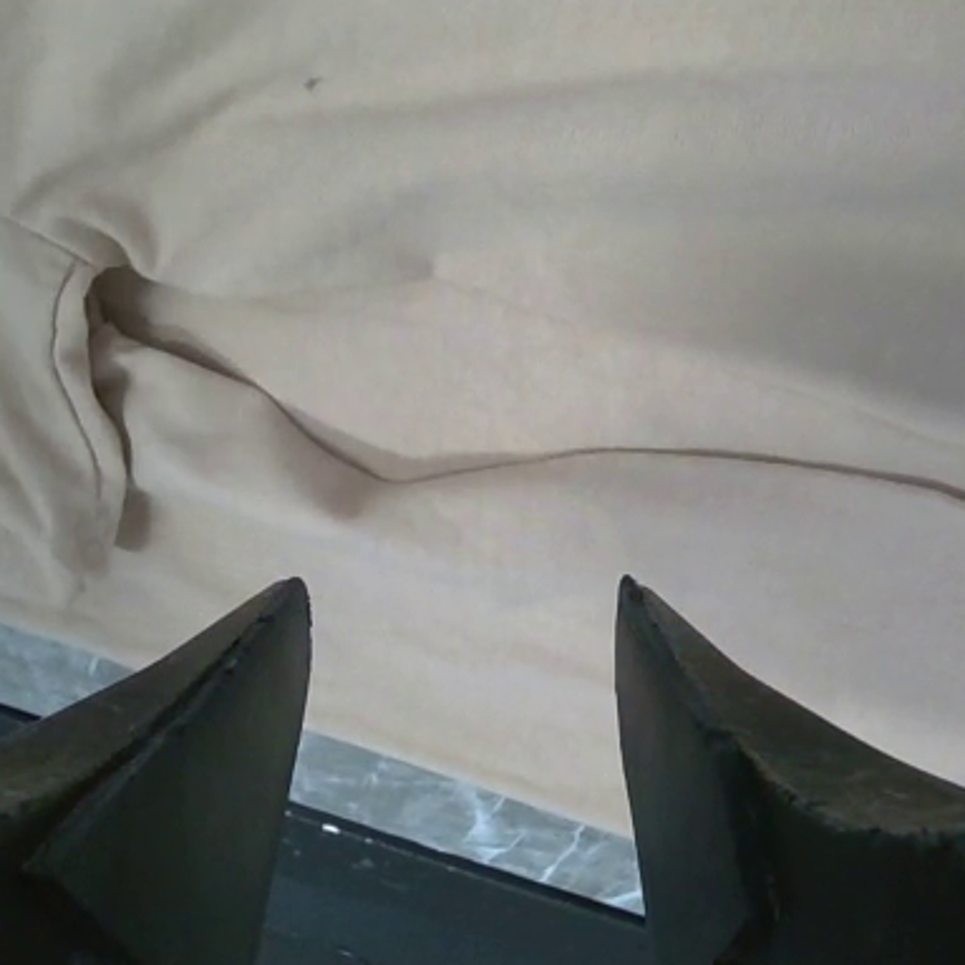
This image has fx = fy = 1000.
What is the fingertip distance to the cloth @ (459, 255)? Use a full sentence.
The cloth is located 85 mm from the end effector's fingertips.
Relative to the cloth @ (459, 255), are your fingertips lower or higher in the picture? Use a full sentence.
The fingertips are lower in the picture.
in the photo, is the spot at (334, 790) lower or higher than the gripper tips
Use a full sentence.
The spot at (334, 790) is lower in the photo.
